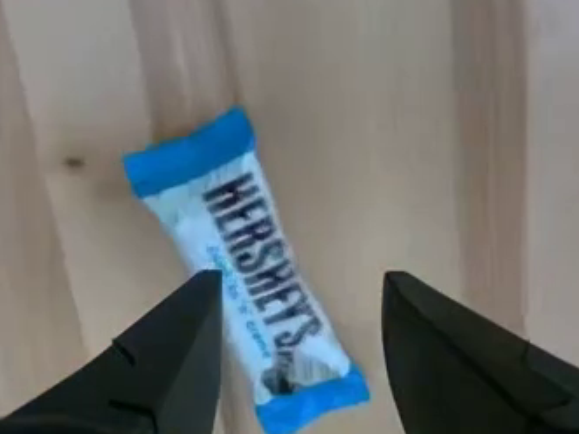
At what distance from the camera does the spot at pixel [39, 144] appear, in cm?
14.9 cm
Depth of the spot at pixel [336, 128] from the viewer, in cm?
15.2 cm
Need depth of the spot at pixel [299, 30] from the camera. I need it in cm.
14.4 cm
